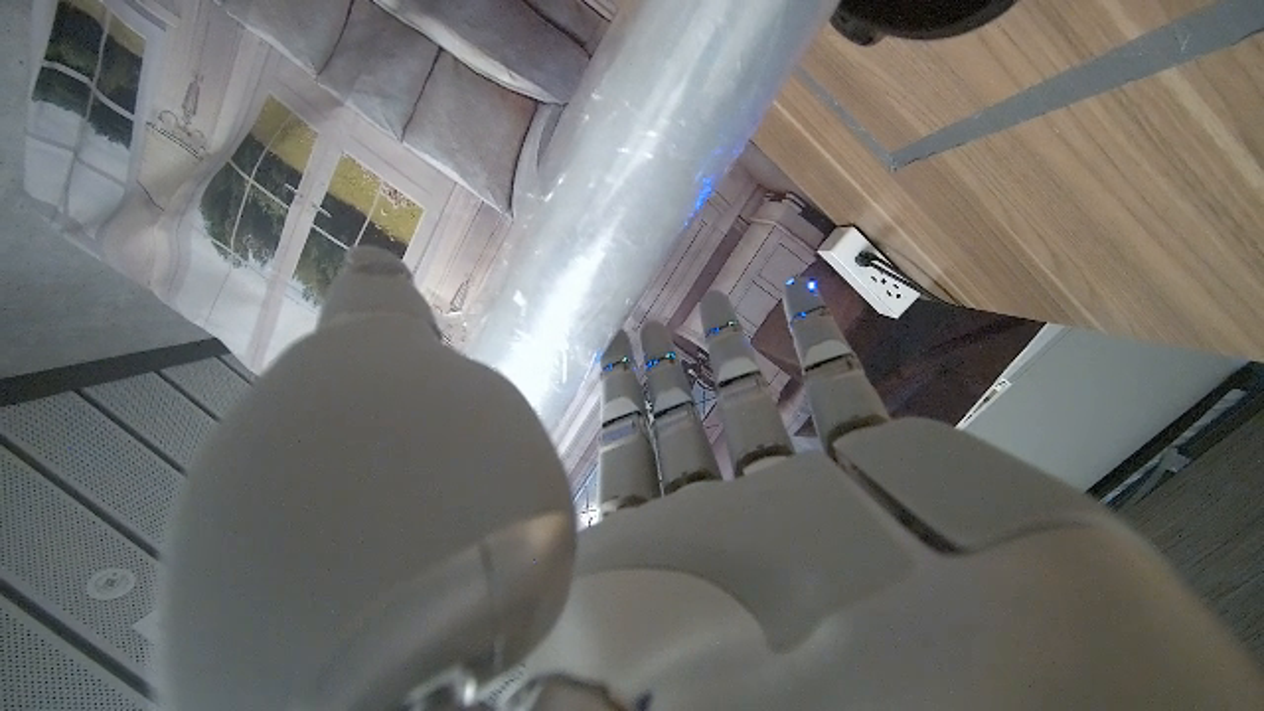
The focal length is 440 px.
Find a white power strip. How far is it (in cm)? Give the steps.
Pixel: (844, 245)
Edge pixels: (831, 235), (905, 309)
Apparent size = √((905 - 831)² + (309 - 235)²) = 105 px
Physical size ≈ 14.8 cm
Distance from the camera = focal length · physical size / apparent size = 440 · 14.8 / 105 = 62.0 cm
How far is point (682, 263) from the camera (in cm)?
73.5
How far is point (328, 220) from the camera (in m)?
0.739
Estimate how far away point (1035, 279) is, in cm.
38.8
